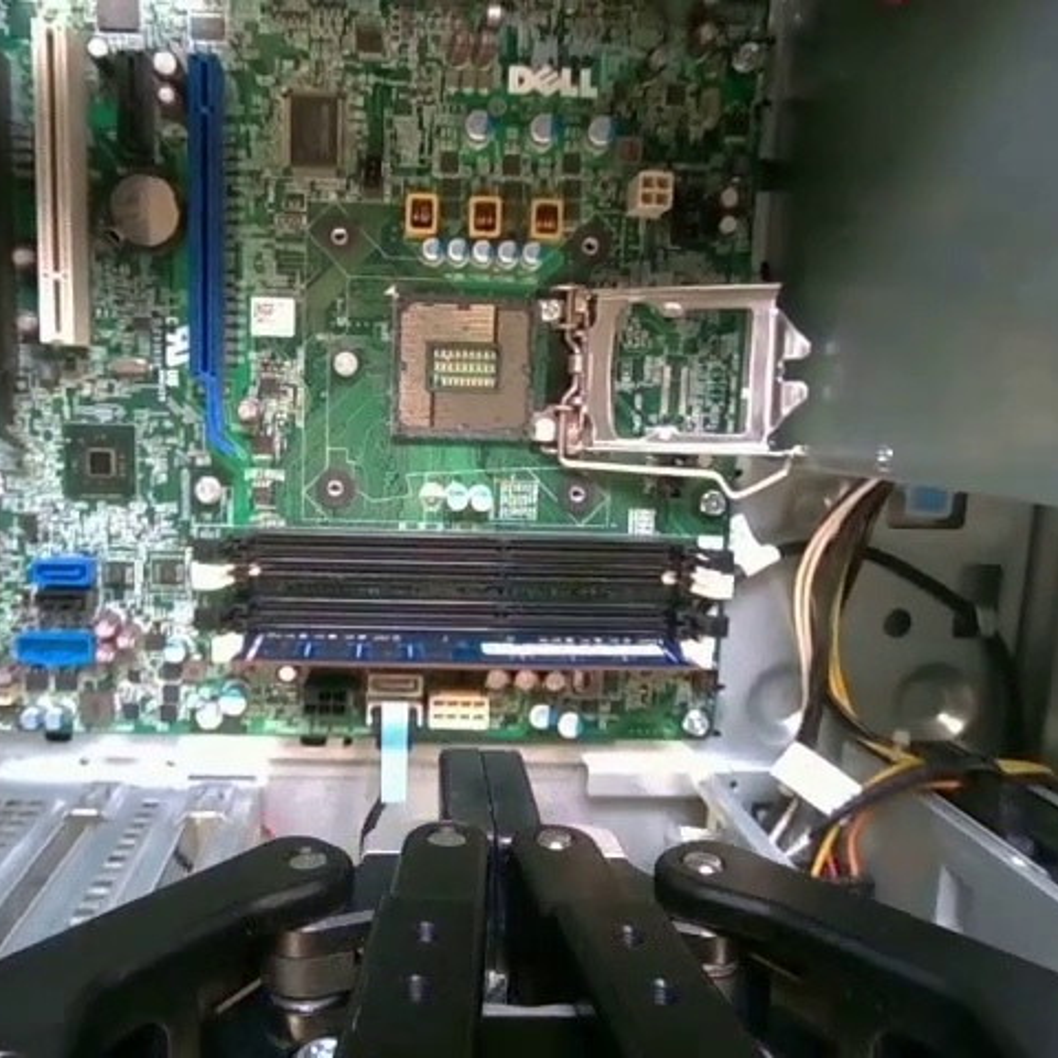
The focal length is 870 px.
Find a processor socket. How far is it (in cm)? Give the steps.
Location: (461, 364)
Opposite edges: (461, 438), (464, 297)
Span in pixels = √((464 − 461)² + (438 − 297)²) = 141 px
Actual span ≈ 4.2 cm
Depth = focal length × actual span / span in pixels = 870 × 4.2 / 141 = 25.9 cm
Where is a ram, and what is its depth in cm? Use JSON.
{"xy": [461, 649], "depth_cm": 26.0}
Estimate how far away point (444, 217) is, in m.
0.259
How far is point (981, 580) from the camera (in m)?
0.292
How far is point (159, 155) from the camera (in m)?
0.252
